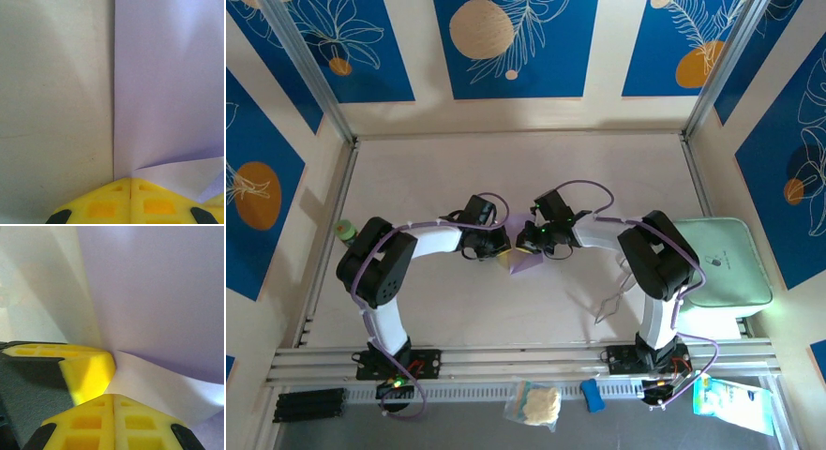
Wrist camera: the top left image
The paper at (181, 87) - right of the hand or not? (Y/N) Y
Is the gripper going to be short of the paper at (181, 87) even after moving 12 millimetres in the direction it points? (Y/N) Y
